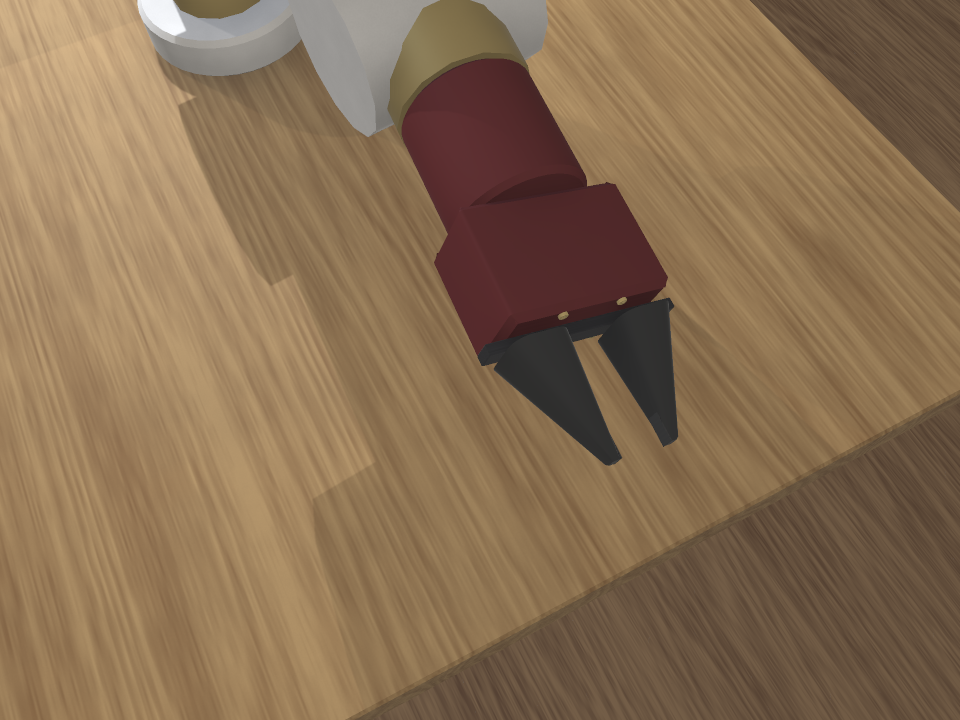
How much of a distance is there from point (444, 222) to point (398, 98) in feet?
0.22

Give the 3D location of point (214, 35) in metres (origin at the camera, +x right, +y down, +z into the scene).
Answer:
(-0.200, -0.244, 0.670)

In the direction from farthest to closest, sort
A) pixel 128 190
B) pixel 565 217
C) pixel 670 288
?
pixel 128 190, pixel 670 288, pixel 565 217

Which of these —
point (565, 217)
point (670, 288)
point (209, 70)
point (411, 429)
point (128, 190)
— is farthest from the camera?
point (209, 70)

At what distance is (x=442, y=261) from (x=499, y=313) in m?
0.05

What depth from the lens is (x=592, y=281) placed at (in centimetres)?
41.3

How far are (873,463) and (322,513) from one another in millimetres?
1186

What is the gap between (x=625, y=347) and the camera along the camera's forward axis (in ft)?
1.39

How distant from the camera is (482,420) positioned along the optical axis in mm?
549

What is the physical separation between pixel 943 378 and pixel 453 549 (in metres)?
0.32

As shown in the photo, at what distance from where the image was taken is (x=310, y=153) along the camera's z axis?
65.7 centimetres

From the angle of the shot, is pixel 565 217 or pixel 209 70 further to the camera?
pixel 209 70

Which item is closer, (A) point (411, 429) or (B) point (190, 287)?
(A) point (411, 429)

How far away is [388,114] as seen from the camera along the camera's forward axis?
47.4 cm

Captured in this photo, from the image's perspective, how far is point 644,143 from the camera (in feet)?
2.14

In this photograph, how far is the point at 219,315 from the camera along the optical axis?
59.1cm

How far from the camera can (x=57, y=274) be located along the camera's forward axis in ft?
2.00

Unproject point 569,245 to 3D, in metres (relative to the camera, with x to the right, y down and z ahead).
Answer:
(0.042, -0.054, 0.419)

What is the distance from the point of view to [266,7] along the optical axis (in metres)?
0.68

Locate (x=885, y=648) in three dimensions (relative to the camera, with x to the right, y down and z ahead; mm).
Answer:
(598, 426, 1311)

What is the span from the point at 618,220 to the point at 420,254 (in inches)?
8.06

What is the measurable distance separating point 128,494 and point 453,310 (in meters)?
0.23

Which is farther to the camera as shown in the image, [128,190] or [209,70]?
[209,70]
